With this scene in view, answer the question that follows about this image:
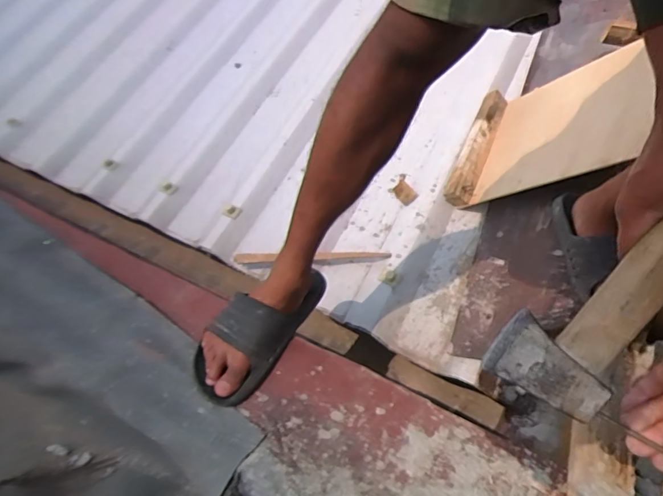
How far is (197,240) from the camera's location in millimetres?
1163

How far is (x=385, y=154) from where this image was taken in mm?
570

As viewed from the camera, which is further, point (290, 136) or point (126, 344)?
point (290, 136)

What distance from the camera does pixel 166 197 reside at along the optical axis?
117.3 cm

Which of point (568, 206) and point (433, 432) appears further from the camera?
point (568, 206)

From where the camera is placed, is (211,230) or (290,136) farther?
(290,136)

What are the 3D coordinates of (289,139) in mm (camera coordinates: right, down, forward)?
(-117, -298, 1207)

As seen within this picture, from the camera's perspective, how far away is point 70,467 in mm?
654

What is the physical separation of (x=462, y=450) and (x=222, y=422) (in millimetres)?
321

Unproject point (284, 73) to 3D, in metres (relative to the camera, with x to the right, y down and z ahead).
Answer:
(-0.149, -0.556, 1.395)

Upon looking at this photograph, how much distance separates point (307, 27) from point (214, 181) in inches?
26.34

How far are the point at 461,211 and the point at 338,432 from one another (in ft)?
2.112

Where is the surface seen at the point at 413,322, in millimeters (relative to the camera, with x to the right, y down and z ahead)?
(175, 159, 934)

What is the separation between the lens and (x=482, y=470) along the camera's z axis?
21.80 inches

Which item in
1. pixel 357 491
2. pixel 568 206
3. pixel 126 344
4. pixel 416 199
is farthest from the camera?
pixel 416 199

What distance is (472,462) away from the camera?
561 millimetres

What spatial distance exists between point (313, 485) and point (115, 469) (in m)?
0.320

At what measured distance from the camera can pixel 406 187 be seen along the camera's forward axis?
1087mm

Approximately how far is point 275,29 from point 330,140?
116.1 cm

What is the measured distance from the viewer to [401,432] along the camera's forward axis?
590 mm

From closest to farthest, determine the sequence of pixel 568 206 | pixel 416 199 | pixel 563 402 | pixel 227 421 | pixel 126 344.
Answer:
pixel 563 402 < pixel 227 421 < pixel 126 344 < pixel 568 206 < pixel 416 199

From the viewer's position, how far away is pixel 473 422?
59.7 cm

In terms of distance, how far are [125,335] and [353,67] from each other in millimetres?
518
